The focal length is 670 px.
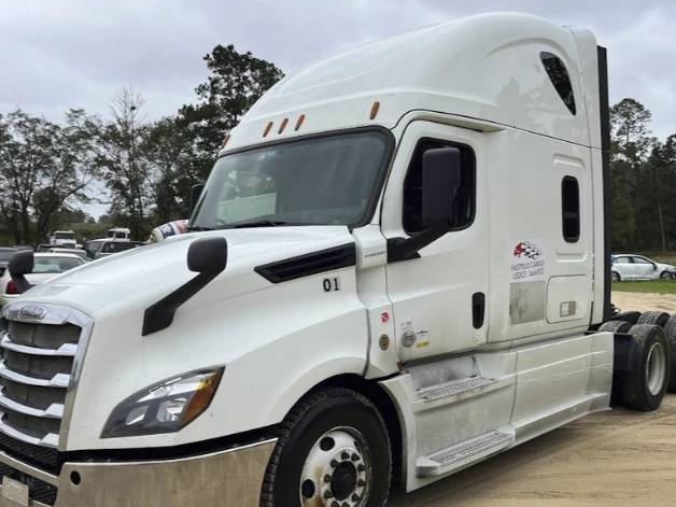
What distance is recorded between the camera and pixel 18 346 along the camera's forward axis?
3676mm

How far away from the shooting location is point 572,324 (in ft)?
19.8

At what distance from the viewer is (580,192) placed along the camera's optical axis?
611 cm

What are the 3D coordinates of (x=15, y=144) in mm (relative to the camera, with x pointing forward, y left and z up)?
(54443, 25818, 8692)

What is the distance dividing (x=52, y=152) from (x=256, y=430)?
189 ft

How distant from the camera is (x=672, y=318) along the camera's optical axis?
8425 mm

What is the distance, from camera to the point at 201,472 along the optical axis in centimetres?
319

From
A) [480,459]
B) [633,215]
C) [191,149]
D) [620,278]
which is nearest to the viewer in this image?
[480,459]

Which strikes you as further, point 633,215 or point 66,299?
point 633,215

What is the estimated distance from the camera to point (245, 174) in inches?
198

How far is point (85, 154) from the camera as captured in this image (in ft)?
182

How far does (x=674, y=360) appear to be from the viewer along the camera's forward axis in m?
8.07

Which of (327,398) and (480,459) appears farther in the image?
(480,459)

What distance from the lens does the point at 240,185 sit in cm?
502

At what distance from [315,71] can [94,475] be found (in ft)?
11.8

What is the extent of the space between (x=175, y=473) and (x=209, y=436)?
22 centimetres

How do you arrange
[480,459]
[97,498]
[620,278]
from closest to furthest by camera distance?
[97,498]
[480,459]
[620,278]

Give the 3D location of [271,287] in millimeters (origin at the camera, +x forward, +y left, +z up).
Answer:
(3696, 365, -191)

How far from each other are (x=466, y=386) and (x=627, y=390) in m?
3.35

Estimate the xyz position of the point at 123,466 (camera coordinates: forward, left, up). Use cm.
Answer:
(310, 100, -99)

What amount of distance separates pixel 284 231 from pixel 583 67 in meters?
3.74

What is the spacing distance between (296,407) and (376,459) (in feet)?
2.34
